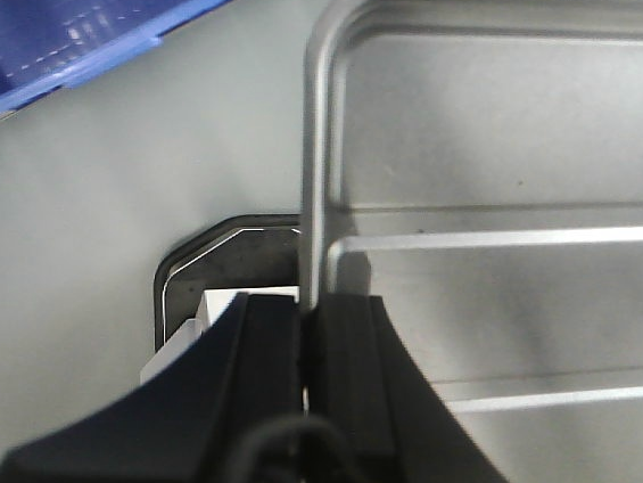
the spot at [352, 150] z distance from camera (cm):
14
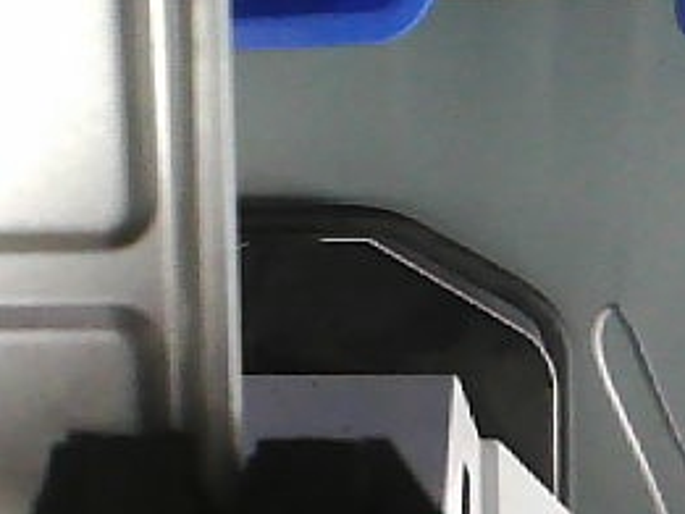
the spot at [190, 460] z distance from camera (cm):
11
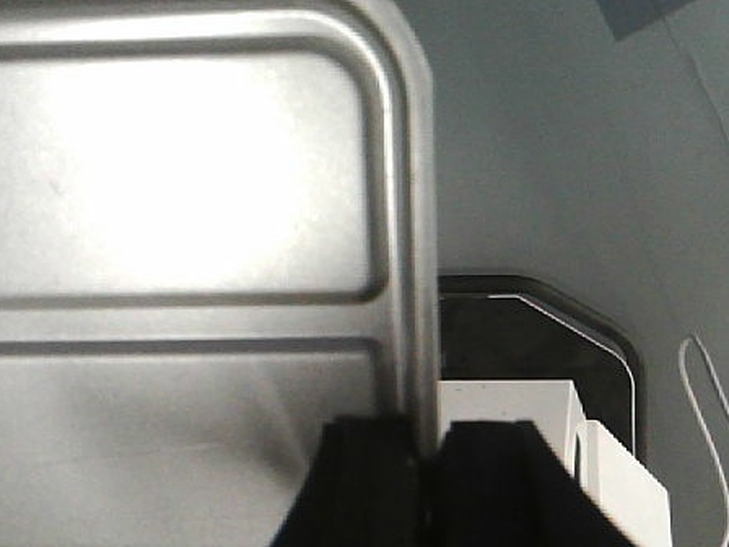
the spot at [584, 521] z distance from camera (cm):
9
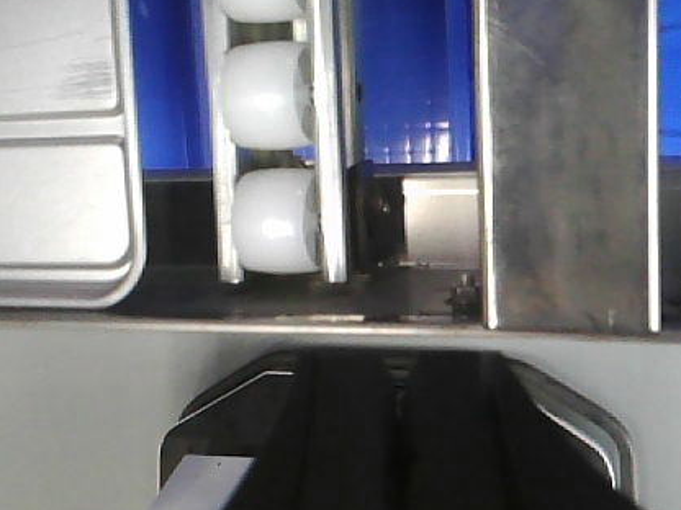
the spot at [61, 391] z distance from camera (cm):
99
